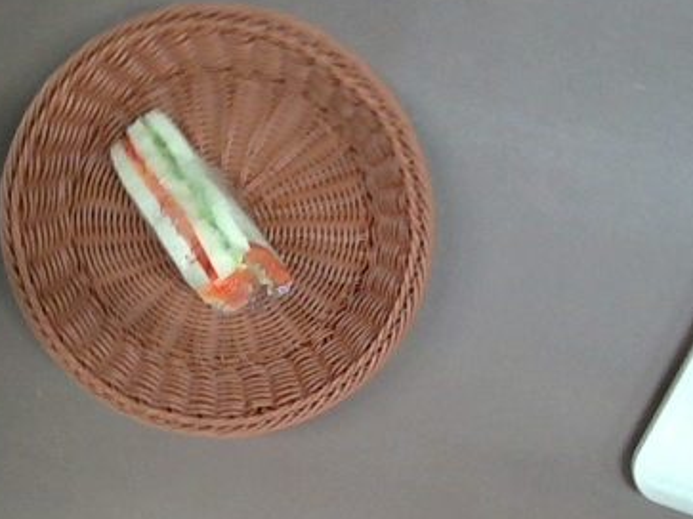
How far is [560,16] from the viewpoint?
0.542 meters

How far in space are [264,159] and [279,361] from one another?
0.500 ft

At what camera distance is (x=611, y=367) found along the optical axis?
59.4cm

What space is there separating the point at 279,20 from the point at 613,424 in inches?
15.85

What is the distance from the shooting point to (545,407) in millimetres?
597

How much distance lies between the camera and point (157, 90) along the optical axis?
51.9 centimetres

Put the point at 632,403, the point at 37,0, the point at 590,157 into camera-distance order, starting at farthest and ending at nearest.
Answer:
the point at 632,403, the point at 590,157, the point at 37,0

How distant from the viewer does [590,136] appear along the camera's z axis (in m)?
0.559

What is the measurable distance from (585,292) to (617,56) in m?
0.171

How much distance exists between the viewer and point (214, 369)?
0.562 meters

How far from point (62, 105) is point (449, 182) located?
277 millimetres

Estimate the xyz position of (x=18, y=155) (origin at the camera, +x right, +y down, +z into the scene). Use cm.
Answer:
(-21.8, -6.9, 48.1)

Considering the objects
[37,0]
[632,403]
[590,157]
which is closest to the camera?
[37,0]

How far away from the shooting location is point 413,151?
1.636 ft

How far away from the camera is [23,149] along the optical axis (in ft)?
1.576

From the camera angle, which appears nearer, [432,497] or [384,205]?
[384,205]

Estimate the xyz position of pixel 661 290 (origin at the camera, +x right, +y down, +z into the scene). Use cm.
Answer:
(23.9, 2.5, 58.5)

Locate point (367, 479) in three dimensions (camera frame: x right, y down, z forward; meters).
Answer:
(0.017, 0.181, 0.598)

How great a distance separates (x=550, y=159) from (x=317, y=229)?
0.177m

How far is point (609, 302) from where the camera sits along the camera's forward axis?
584 millimetres

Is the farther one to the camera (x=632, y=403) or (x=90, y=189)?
(x=632, y=403)

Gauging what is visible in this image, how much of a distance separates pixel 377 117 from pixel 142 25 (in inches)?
6.43

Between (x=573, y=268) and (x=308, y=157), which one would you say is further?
(x=573, y=268)
